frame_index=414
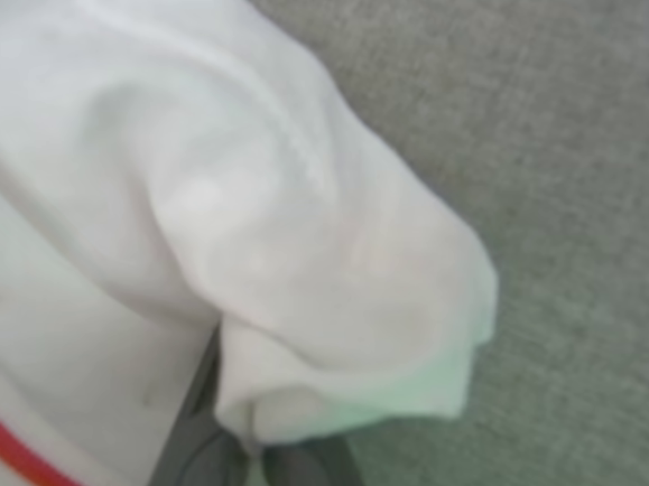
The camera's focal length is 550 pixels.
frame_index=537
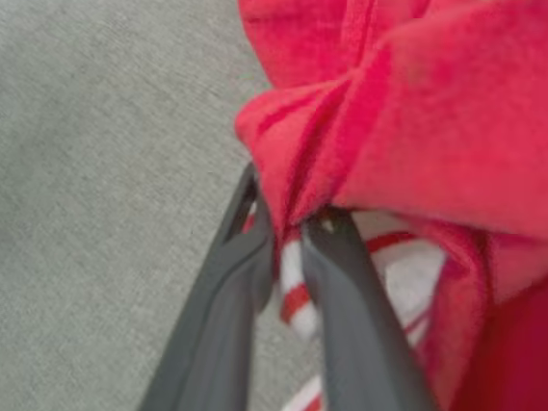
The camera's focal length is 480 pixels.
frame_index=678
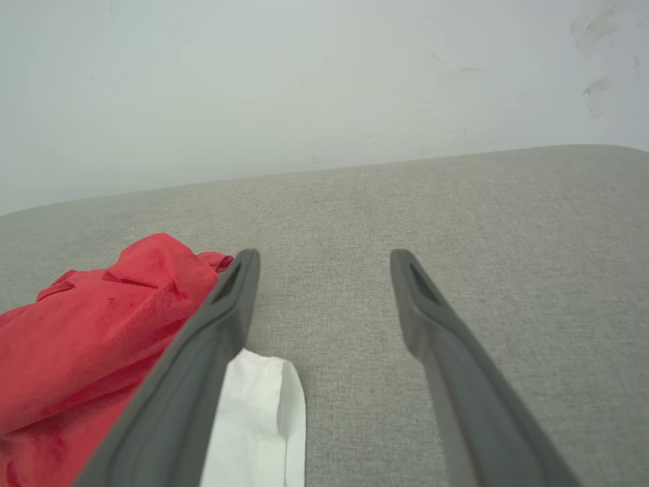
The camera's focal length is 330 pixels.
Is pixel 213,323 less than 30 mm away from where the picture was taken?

No

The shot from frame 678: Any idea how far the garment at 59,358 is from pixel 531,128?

679 mm

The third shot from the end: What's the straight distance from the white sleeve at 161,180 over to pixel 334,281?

31 mm

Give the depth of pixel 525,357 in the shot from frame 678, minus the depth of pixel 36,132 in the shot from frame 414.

123 mm

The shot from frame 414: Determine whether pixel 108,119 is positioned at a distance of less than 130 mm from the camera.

Yes

